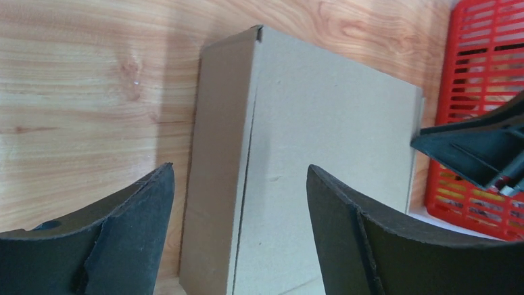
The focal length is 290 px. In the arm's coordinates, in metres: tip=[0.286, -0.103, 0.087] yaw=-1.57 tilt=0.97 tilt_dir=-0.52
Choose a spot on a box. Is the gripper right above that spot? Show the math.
Box: pixel (299, 108)
Where the gripper would land: (173, 149)
Gap right in the image ≈ 0.066 m
Gap up in the image ≈ 0.032 m
Image right, in the arm's axes = (cos(yaw), sin(yaw)) = (cos(-1.57), sin(-1.57)) = (0.001, -1.000)
Image up, in the arm's axes = (-sin(yaw), cos(yaw)) = (1.000, 0.001)
Move = gap right × image right + gap up × image up = 0.066 × (0.001, -1.000) + 0.032 × (1.000, 0.001) = (0.032, -0.066) m
Goal = tip + move = (0.286, -0.103) + (0.032, -0.066) = (0.318, -0.169) m
Length of the move = √(0.032² + (-0.066)²) = 0.073 m
Lined up (within 0.02 m)? 0.073 ≥ 0.02, so no
